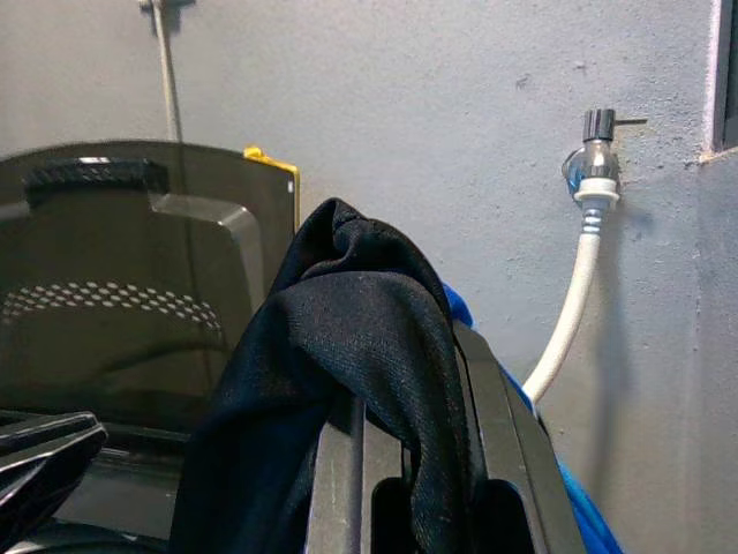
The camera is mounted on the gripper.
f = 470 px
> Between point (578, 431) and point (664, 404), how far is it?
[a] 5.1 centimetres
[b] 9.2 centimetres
[b] 9.2 centimetres
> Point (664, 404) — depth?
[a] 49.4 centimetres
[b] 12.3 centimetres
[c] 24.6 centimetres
[a] 49.4 centimetres
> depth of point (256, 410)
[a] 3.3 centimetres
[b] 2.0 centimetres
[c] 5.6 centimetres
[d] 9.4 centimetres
[d] 9.4 centimetres
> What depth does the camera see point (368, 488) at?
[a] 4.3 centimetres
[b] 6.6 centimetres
[b] 6.6 centimetres
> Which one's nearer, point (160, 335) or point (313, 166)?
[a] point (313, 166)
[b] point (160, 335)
[b] point (160, 335)
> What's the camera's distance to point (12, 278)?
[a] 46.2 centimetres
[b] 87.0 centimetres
[a] 46.2 centimetres
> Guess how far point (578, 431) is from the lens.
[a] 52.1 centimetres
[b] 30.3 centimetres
[a] 52.1 centimetres
